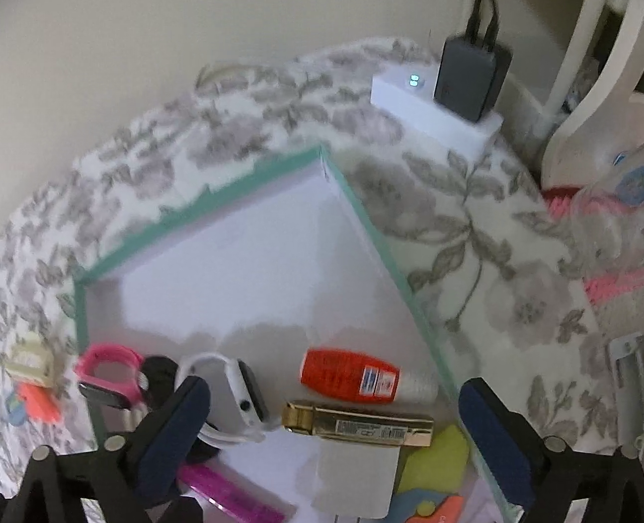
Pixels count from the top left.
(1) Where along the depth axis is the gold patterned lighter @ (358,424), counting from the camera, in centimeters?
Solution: 14 centimeters.
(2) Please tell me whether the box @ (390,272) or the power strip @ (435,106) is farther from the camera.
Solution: The power strip.
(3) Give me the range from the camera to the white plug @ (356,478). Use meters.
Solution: 0.12 meters.
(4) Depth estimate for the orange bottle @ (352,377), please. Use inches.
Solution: 6 inches.
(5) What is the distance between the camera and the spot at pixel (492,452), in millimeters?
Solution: 69 millimeters.
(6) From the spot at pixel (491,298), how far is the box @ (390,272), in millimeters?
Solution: 75 millimeters.
